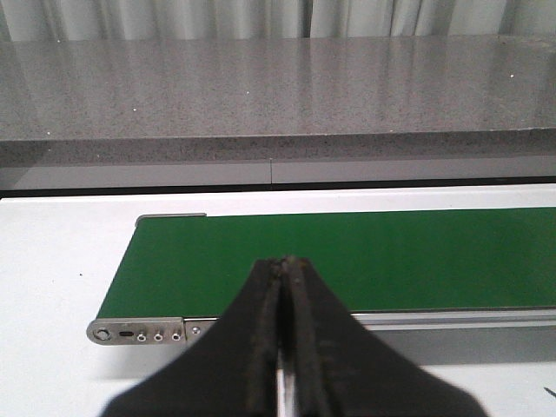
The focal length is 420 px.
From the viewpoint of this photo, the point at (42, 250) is 54.7 cm away.
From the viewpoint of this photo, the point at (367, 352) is 7.2 cm away.
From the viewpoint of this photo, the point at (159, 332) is 35.7 cm away.
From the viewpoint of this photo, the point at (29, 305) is 46.7 cm away.
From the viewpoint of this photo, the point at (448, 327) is 37.1 cm away.
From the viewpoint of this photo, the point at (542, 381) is 37.9 cm away.
